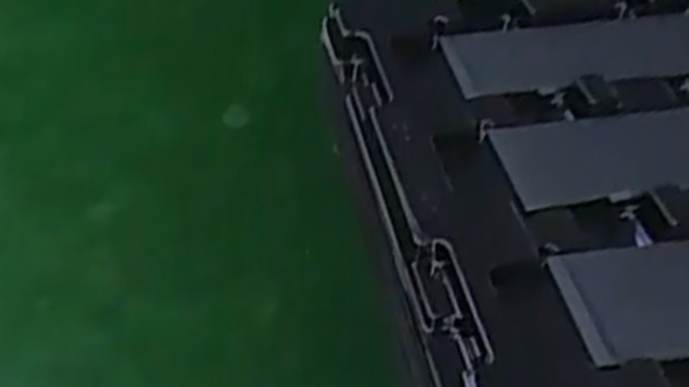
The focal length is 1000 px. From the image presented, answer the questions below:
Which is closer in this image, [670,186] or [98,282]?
[670,186]

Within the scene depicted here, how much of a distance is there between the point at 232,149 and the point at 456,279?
0.13 meters

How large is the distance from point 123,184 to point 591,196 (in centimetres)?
16.3

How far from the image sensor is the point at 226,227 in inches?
13.45

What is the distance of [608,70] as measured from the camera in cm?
33.5

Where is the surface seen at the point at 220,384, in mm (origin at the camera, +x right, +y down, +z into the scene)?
(-37, 57, 294)

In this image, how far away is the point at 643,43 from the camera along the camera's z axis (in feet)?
1.14

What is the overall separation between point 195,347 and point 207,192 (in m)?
0.07

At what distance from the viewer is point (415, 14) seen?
35.7 cm

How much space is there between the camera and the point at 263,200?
0.34 m

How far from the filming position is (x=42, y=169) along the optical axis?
36.4 centimetres

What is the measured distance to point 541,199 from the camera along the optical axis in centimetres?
28.7

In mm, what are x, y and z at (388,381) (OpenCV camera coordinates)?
(12, 52, 280)

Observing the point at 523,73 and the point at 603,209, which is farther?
the point at 523,73

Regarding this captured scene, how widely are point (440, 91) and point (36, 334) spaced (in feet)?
0.49

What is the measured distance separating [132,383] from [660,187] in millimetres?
162

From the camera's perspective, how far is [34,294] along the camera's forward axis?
1.024 feet

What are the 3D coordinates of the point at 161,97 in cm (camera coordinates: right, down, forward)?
(-7.2, -3.8, 38.9)

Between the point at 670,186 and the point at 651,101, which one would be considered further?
the point at 651,101

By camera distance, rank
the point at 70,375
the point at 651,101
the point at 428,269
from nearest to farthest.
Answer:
1. the point at 428,269
2. the point at 70,375
3. the point at 651,101

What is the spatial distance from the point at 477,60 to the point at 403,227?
0.09 m

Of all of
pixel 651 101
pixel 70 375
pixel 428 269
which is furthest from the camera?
pixel 651 101

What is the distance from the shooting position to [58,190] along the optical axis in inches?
13.94
